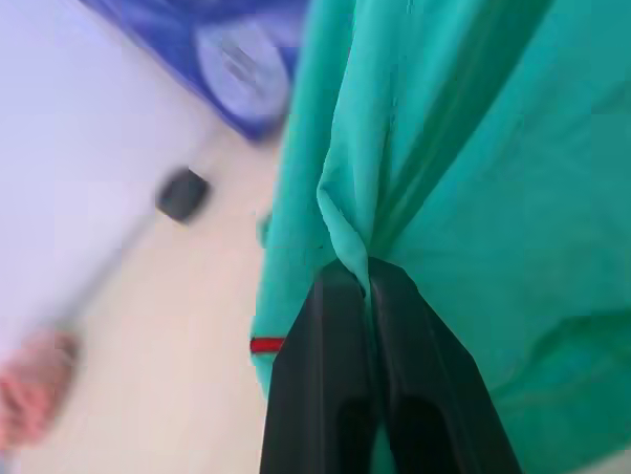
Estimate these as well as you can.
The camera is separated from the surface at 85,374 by 46.3 cm.
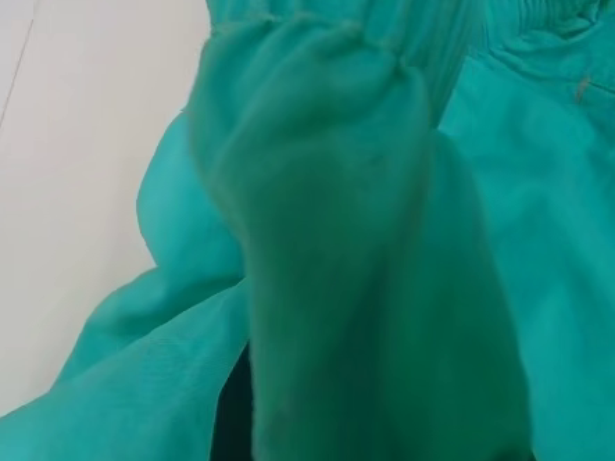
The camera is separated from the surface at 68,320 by 21.8 cm.
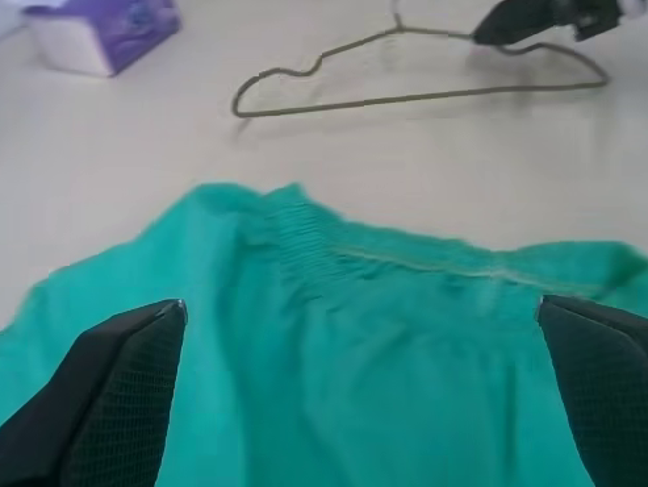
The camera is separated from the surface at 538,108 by 38.0 cm.
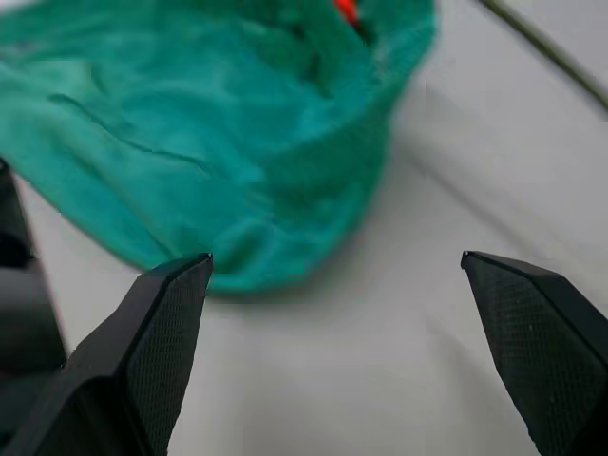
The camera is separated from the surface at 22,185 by 18.8 cm.
